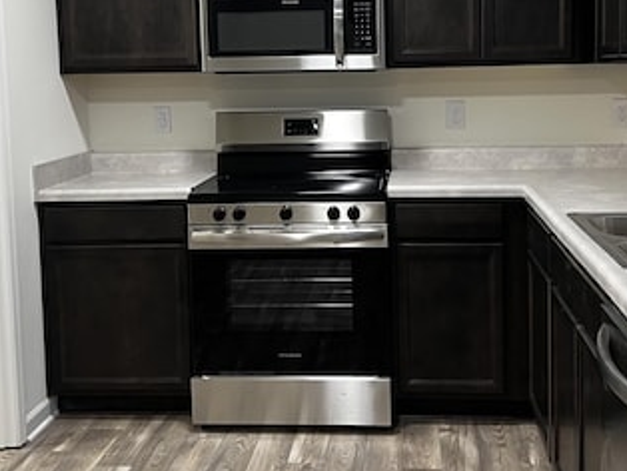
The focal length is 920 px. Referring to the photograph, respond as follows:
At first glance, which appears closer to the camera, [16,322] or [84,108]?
[16,322]

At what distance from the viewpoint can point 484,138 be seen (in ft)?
12.9

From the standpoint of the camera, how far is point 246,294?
3.45 m

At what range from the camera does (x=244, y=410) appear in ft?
11.5

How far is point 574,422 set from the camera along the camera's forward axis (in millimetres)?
2453

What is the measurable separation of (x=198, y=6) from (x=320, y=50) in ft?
1.72

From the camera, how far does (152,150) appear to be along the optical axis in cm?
408

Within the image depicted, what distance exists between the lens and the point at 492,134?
3929mm

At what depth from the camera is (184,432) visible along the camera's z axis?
139 inches

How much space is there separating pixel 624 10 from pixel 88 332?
2276 millimetres

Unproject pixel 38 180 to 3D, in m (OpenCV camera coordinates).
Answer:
(-1.05, -0.21, 3.52)

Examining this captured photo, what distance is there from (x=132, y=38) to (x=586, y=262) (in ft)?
7.39

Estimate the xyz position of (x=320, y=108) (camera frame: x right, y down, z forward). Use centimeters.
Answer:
(3, -55, 392)

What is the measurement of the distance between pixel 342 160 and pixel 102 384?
1.31 metres

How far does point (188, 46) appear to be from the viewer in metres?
3.68

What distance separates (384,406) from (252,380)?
50 cm

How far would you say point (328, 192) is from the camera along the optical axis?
132 inches

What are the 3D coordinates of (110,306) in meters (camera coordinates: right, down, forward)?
(-0.78, 0.27, 3.56)

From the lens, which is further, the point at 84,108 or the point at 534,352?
the point at 84,108

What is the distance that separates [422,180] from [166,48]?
1.16 meters
